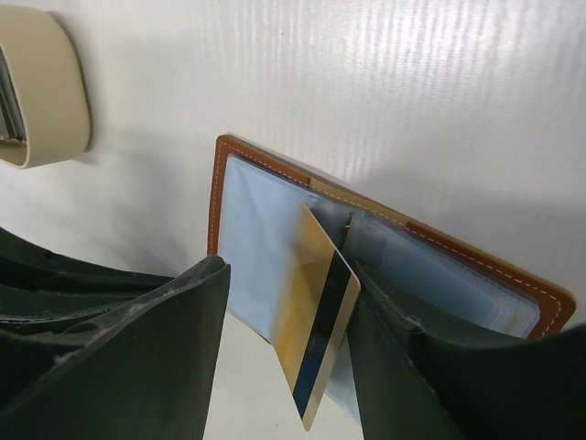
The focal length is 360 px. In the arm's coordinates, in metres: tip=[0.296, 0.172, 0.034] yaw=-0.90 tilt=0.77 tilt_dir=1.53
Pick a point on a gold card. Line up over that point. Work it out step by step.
Gold card: at (320, 291)
Where the gripper would land: (299, 255)
Gap right in the picture: about 0.017 m
Gap up in the picture: about -0.007 m
Picture right, in the arm's axes = (cos(yaw), sin(yaw)) = (cos(-0.90), sin(-0.90)) = (0.622, -0.783)
Picture up, in the arm's axes = (-sin(yaw), cos(yaw)) = (0.783, 0.622)
Move = gap right * picture right + gap up * picture up = 0.017 * (0.622, -0.783) + (-0.007) * (0.783, 0.622) = (0.005, -0.018) m
New position = tip + move = (0.296, 0.172) + (0.005, -0.018) = (0.301, 0.154) m
Distance to move = sqrt(0.005^2 + (-0.018)^2) = 0.019 m
Lined up before moving (within 0.02 m)? 0.019 < 0.02, so yes
